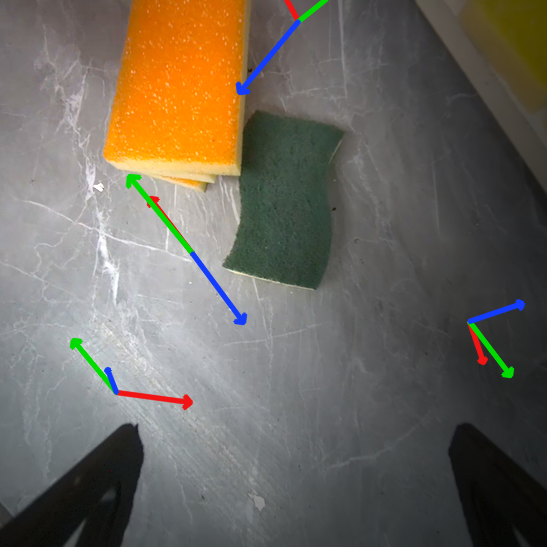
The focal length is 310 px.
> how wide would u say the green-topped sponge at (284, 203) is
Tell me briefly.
Roughly 6.5 cm.
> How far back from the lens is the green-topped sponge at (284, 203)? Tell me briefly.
The camera is 21.7 cm from the green-topped sponge at (284, 203).
